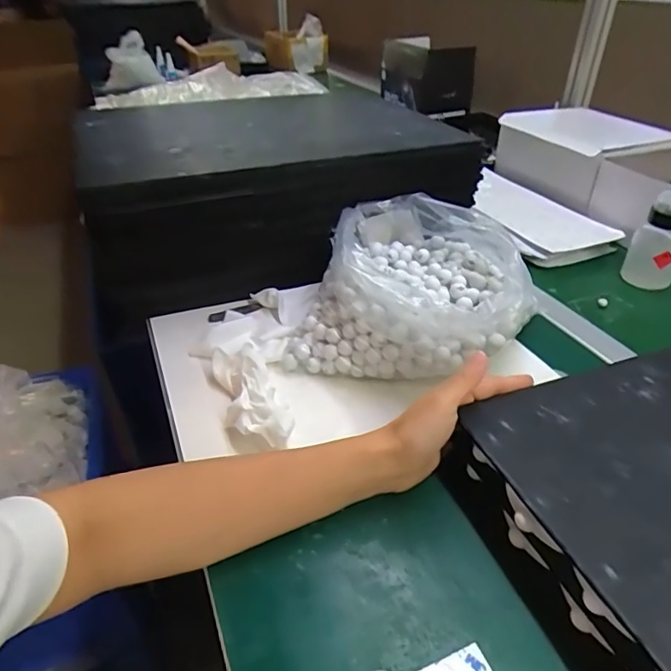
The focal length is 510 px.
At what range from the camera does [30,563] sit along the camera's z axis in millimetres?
285

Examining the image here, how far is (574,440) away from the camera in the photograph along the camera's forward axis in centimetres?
38.0

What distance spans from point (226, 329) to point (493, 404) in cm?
29.5

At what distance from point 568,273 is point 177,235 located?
0.567 meters

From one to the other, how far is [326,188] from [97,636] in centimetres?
80.5

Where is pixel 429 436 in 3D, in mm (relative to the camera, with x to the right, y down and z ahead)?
(68, 73, 370)

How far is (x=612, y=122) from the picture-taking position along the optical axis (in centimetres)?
113.5

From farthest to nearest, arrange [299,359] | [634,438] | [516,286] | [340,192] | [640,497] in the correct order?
[340,192]
[299,359]
[516,286]
[634,438]
[640,497]

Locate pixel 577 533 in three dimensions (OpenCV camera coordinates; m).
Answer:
(0.150, 0.123, 0.318)

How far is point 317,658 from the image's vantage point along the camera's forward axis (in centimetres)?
31.2

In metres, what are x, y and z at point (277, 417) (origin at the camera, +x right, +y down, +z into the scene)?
(-0.049, 0.068, 0.425)

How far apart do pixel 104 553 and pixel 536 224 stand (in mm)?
749

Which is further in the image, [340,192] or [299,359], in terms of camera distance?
[340,192]

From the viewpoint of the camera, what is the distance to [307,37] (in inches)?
68.38

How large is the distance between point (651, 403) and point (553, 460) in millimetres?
121

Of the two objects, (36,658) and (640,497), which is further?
(36,658)

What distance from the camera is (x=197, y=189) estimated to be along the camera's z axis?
53.4 cm

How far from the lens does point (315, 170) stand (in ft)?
1.873

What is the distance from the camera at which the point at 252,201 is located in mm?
558

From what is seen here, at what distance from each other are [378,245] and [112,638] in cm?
77.5

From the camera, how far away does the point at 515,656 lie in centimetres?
32.2

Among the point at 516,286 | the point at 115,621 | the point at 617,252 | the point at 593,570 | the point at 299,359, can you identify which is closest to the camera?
the point at 593,570
